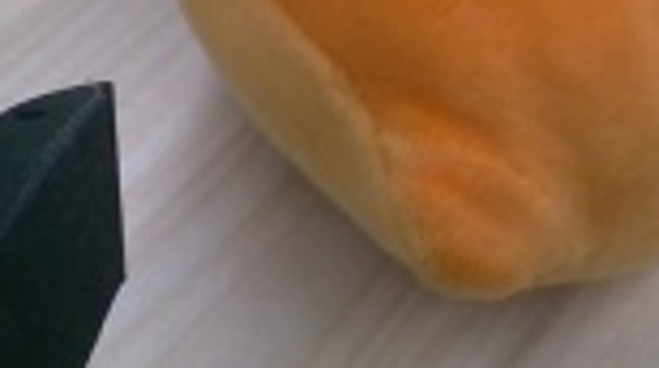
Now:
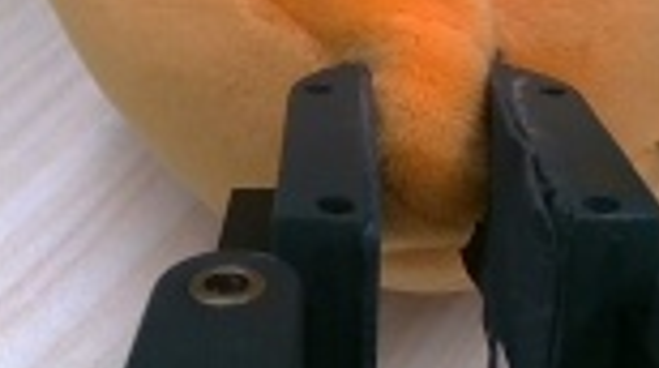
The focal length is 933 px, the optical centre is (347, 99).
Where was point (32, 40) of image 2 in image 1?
out of view
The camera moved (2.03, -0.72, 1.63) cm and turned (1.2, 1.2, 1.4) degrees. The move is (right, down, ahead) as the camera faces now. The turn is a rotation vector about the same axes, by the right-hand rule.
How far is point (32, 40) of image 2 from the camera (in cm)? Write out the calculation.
In image 1: out of view, so can't triangulate
Estimated depth ≈ 20.7 cm
